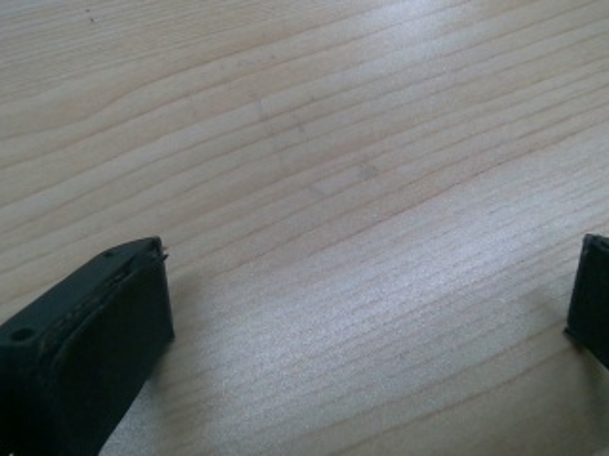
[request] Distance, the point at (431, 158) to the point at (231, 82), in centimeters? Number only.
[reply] 6.7
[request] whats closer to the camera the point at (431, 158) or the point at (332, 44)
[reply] point at (431, 158)
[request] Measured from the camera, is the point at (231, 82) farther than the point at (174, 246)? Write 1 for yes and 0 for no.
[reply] 1
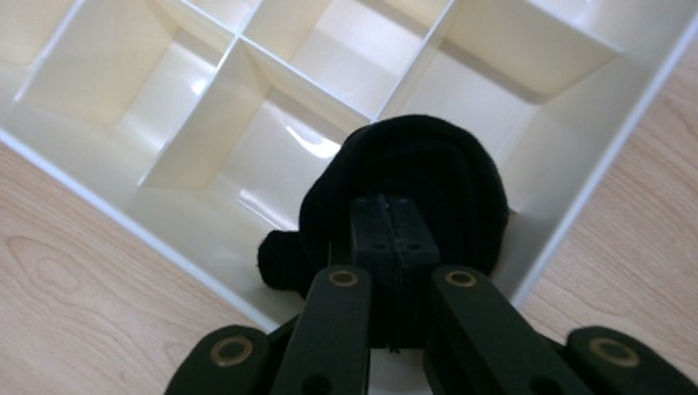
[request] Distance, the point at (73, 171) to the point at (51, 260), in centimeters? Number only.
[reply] 10.9
